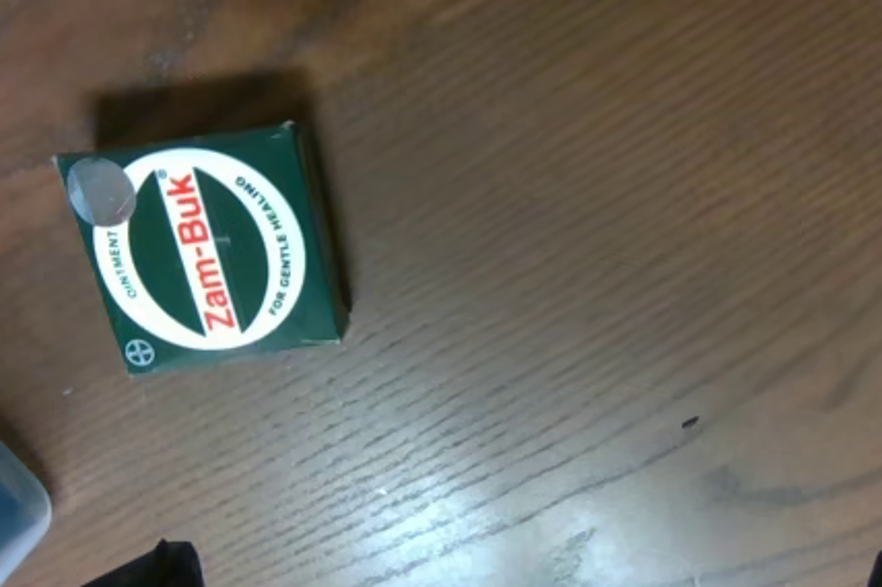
**What's the minimum gripper opening that fits around the small box seen at 200,217 (millimeters)? No need to be exact. Reply in plain English.**
62 mm or so.

**Report the depth value at the small box seen at 200,217. Use millimeters. No need to be exact. Reply in plain English.**
177 mm.

